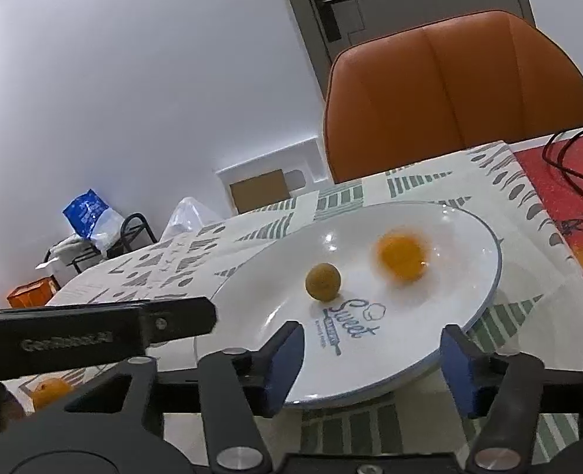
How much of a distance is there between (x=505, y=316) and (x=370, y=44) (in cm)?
64.0

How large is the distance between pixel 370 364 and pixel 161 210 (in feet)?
6.184

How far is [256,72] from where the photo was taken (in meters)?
1.651

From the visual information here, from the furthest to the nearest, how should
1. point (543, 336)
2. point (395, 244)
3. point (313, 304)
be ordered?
point (313, 304) > point (395, 244) > point (543, 336)

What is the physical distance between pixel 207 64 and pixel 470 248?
163.7 cm

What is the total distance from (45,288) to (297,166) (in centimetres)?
158.5

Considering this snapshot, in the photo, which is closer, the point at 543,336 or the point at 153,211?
the point at 543,336

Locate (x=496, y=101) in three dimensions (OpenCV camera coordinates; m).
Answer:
(0.352, -0.239, 0.683)

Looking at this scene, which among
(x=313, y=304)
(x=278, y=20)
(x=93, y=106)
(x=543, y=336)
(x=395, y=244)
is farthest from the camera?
(x=93, y=106)

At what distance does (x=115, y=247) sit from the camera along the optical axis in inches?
77.56

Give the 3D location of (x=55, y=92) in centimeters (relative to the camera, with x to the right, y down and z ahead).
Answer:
(-117.2, -66.8, 182.3)

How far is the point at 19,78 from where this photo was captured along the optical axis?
1815 millimetres

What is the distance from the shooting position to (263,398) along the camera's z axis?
9.3 cm

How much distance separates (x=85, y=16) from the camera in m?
1.639

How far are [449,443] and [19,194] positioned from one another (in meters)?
2.540

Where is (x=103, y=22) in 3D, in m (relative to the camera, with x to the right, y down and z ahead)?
(-0.863, -0.914, 1.640)

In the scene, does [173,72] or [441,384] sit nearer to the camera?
[441,384]

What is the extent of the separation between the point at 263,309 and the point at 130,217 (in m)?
1.793

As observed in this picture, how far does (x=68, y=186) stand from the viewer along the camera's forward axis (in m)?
2.042

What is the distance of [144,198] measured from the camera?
1992mm

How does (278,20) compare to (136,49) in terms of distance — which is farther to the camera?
(136,49)

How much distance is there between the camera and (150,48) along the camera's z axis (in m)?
1.671

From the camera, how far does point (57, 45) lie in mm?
1715
